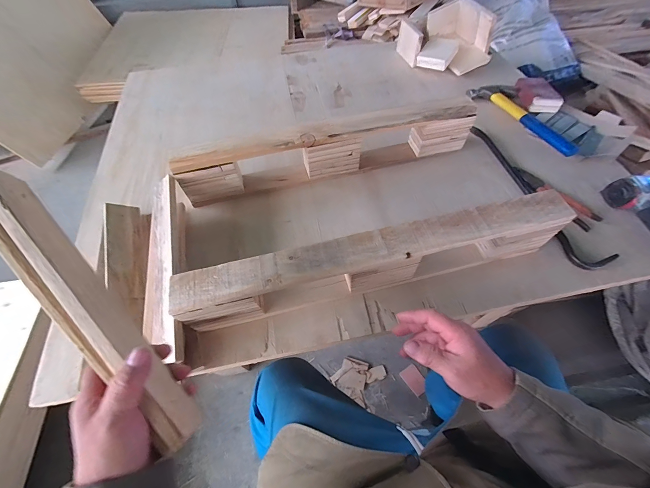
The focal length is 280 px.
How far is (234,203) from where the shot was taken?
64.4cm

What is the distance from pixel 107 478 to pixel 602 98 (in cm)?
170.1

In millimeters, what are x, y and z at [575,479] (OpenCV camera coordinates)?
(258, 241, 293)

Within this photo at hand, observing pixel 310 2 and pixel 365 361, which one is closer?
pixel 365 361

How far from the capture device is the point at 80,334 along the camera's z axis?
0.28m

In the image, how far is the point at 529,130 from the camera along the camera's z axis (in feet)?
2.34

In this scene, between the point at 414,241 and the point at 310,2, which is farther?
the point at 310,2

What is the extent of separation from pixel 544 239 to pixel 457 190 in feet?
0.69

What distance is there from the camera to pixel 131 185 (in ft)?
2.27

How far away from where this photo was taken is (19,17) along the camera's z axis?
5.604 feet

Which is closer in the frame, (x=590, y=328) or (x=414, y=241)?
(x=414, y=241)

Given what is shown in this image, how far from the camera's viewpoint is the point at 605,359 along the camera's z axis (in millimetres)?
928

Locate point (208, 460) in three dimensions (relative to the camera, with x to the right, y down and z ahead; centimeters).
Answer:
(-36.4, 67.7, 89.4)

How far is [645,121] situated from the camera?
0.93m

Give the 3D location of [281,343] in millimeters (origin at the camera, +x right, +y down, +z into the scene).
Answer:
(-76, 172, 494)

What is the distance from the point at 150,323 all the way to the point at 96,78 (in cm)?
221.0

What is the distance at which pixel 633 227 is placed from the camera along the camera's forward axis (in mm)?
585

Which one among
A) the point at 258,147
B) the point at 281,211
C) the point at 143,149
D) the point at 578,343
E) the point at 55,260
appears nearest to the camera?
the point at 55,260

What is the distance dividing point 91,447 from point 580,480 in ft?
1.52

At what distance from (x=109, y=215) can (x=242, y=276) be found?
0.36 metres

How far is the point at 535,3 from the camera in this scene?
47.28 inches

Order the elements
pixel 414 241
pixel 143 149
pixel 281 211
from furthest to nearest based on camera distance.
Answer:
pixel 143 149 → pixel 281 211 → pixel 414 241

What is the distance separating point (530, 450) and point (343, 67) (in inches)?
41.14
